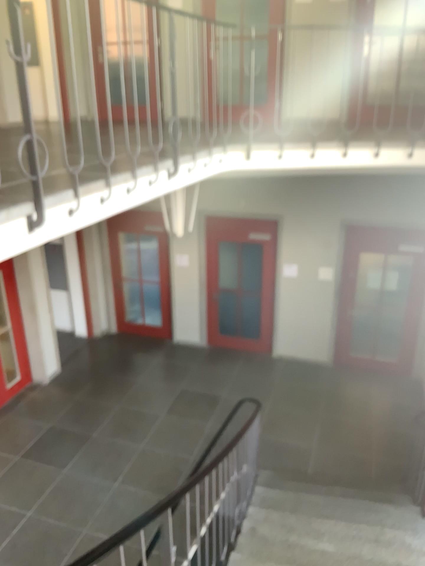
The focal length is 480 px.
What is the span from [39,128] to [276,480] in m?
4.21

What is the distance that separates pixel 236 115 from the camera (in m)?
3.99

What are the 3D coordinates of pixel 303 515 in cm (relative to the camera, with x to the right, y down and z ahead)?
(77, 202, 415)

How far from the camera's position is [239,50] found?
12.6 ft

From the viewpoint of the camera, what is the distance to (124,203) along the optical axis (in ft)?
9.36

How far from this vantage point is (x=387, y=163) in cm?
436

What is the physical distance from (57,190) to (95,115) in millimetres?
416

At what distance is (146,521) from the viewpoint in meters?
1.96

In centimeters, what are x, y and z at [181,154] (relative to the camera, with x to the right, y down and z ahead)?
(-24, -97, 369)

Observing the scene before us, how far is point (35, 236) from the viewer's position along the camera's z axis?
2.16 meters

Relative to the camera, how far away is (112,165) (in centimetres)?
290

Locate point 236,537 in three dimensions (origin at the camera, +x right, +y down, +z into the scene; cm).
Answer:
(18, 191, 360)

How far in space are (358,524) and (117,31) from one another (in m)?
4.09

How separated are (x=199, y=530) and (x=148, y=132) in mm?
2311

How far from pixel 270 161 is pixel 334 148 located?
0.60 metres

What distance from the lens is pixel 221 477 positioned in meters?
3.01

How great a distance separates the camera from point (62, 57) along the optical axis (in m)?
2.08
